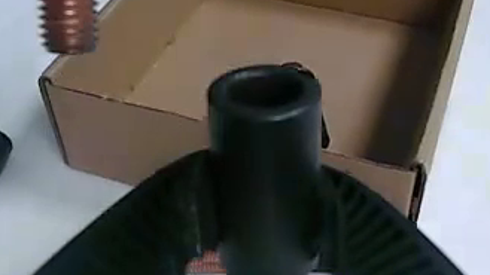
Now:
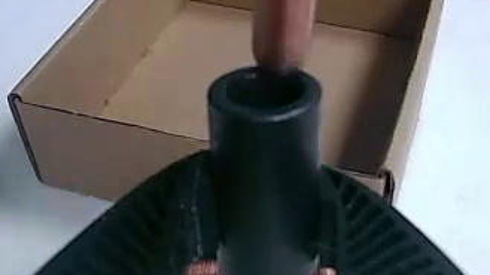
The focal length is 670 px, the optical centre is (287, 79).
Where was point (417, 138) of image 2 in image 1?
[446, 132]
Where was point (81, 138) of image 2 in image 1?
[110, 124]
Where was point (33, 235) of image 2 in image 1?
[59, 218]
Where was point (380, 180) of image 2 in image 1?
[411, 173]
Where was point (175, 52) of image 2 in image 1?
[201, 39]
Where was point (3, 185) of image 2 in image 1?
[31, 167]
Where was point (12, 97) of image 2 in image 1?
[43, 80]
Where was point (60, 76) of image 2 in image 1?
[89, 60]
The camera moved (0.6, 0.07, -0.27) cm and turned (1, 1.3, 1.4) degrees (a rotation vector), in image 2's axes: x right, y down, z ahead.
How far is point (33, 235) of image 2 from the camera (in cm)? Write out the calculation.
In image 1: (59, 218)
Lens distortion: small
Without the rotation = (59, 218) rotated by (-1, -1.3, -1.4) degrees = (45, 237)
Shift in x = 45 - 33 = 12 px
Pixels from centre = 45 - 287 = -242 px
Depth = (focal length * move right - pixels from centre * move ahead) / shift = (670 * 0.6 - (-242) * (-0.27)) / 12 = (402 - 65.34) / 12 = 336.66 / 12 = 28.1 cm
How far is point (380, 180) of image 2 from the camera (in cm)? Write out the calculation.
In image 1: (411, 173)
Lens distortion: small
Without the rotation = (411, 173) rotated by (-1, -1.3, -1.4) degrees = (398, 182)
Shift in x = 398 - 380 = 18 px
Pixels from centre = 398 - 287 = 111 px
Depth = (focal length * move right - pixels from centre * move ahead) / shift = (670 * 0.6 - 111 * (-0.27)) / 18 = (402 - (-29.97)) / 18 = 431.97 / 18 = 24.0 cm
